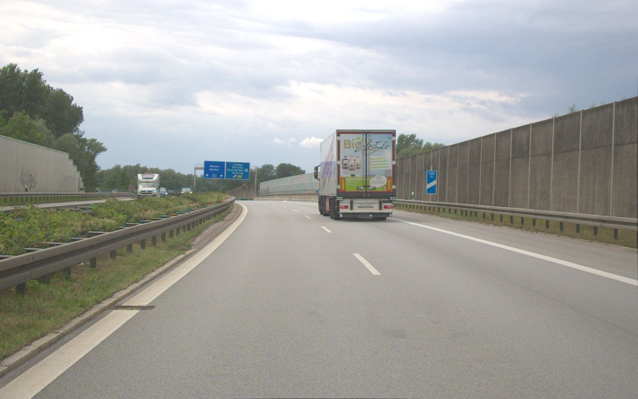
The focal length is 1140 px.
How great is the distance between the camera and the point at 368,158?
160 feet

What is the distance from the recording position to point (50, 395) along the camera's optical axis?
831 cm

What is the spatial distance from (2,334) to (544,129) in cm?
3988

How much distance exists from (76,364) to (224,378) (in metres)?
1.52

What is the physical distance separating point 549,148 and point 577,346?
37.0m

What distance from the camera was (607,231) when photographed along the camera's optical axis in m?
32.4

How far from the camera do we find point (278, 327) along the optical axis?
40.3ft

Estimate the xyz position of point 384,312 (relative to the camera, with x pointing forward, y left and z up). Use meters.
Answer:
(13.82, -0.82, -1.40)

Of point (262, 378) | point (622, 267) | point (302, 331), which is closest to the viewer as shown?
point (262, 378)

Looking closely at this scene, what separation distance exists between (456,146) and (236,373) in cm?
6533

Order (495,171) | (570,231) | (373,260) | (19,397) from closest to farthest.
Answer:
(19,397)
(373,260)
(570,231)
(495,171)

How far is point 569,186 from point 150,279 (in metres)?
29.2

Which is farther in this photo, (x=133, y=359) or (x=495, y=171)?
(x=495, y=171)

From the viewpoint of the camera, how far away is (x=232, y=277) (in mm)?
18881

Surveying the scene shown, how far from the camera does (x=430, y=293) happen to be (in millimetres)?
16393

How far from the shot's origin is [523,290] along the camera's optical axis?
16869mm

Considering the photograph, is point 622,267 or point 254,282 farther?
point 622,267

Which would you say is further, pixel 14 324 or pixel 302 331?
pixel 302 331

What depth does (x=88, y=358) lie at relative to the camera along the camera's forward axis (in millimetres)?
10080

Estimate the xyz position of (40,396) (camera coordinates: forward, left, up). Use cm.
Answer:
(833, 202, -146)

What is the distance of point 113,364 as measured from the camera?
383 inches

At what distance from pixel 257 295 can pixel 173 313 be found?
248cm

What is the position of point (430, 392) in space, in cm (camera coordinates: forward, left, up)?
(845, -84, -146)
